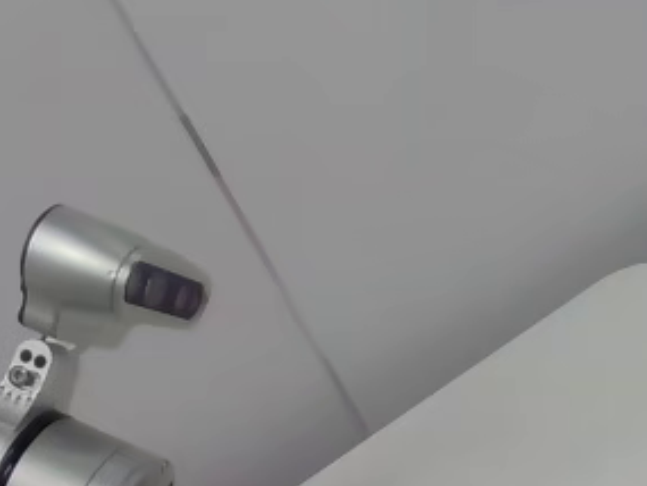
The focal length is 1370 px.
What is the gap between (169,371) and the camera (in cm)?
88.9

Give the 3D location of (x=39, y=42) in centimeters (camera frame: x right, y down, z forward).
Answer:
(-17.1, -12.1, 84.4)

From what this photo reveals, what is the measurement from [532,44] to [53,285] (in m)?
0.460

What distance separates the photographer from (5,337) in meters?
0.856

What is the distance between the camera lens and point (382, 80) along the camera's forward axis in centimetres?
90.2

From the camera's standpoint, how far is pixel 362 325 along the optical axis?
919 millimetres

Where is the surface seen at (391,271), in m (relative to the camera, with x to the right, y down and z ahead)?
(0.046, 0.019, 0.919)

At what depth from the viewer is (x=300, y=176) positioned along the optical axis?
89.7 cm

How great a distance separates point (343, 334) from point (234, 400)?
0.085m

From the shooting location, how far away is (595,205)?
0.946 metres

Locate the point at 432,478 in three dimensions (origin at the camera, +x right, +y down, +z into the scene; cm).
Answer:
(6.1, 13.2, 76.6)

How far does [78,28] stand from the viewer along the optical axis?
2.791 ft

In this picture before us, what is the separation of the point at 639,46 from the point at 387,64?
0.586 feet

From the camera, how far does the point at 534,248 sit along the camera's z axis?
3.083 feet

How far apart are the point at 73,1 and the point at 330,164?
7.47 inches

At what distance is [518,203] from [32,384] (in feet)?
1.514

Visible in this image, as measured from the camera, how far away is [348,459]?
862mm

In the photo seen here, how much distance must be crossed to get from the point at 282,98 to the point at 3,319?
22.3cm
